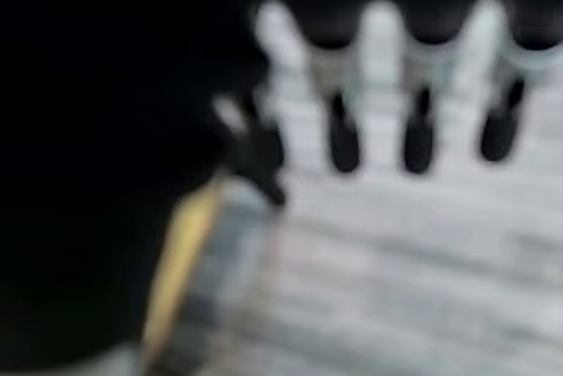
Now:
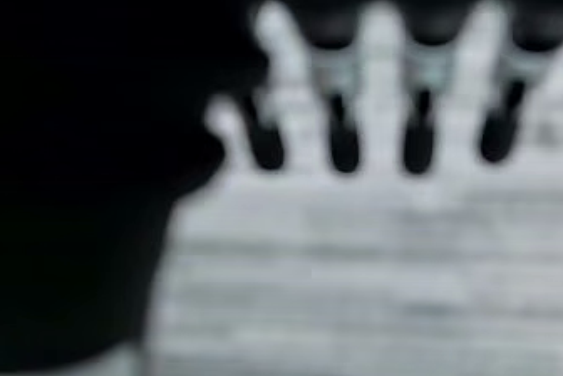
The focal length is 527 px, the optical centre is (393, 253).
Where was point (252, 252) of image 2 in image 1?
[372, 244]
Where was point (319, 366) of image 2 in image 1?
[412, 365]
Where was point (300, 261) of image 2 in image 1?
[415, 262]
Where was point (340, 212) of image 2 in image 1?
[462, 223]
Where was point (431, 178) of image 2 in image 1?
[559, 208]
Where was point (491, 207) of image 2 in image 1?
out of view
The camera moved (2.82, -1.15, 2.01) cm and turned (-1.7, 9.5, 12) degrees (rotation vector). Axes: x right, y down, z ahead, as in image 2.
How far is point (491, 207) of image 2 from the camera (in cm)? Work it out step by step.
In image 1: out of view, so can't triangulate
Depth by eye ≈ 60.0 cm
